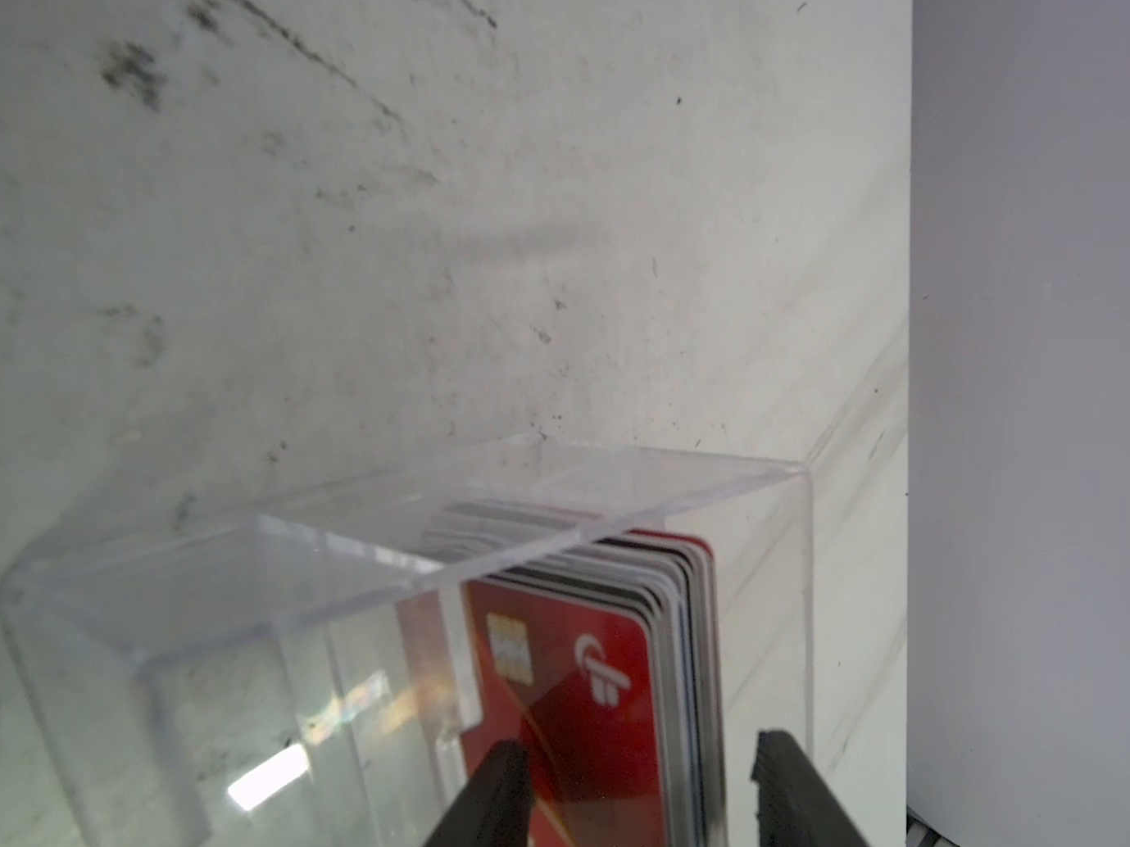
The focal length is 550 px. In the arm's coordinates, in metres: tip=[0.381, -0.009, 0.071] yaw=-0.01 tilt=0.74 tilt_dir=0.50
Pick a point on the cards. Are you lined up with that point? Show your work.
Cards: pixel (592, 695)
Spot straight below the gripper: (640, 768)
Error right in the image ≈ -0.007 m
Error up in the image ≈ 0.013 m
Image right, in the arm's axes = (cos(yaw), sin(yaw)) = (cos(-0.01), sin(-0.01)) = (1.000, -0.010)
Image up, in the arm's axes = (-sin(yaw), cos(yaw)) = (0.010, 1.000)
Move = error right × image right + error up × image up = -0.007 × (1.000, -0.010) + 0.013 × (0.010, 1.000) = (-0.007, 0.013) m
Goal = tip + move = (0.381, -0.009) + (-0.007, 0.013) = (0.374, 0.004) m
Length of the move = √((-0.007)² + 0.013²) = 0.015 m
Lined up (within 0.02 m)? 0.015 < 0.02, so yes
